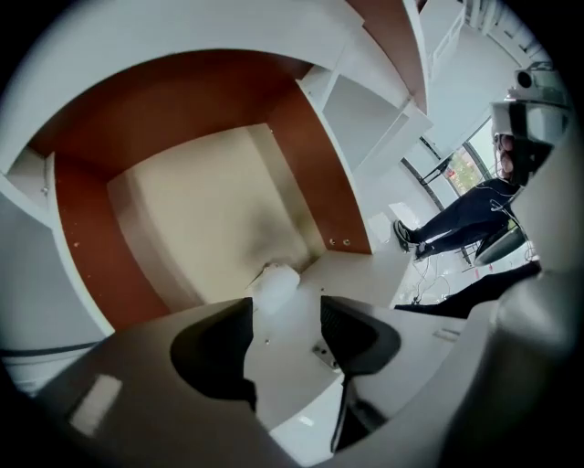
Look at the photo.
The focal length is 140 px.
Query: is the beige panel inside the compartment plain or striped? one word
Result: Plain
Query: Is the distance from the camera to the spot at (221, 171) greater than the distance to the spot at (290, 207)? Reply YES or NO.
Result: NO
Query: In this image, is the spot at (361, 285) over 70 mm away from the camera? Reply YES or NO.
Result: YES
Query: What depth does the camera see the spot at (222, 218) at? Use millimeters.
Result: The z-distance from the camera to the spot at (222, 218) is 180 mm.
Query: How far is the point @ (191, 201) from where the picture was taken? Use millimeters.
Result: In camera coordinates, the point @ (191, 201) has a depth of 159 mm.
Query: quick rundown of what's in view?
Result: A black two-finger gripper, a white lump, an open compartment with reddish-brown sides, white furniture panels, and a person in dark trousers near a window.
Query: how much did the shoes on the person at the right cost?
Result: Can't tell from a photo.
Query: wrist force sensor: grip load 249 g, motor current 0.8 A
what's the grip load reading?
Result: 249 g
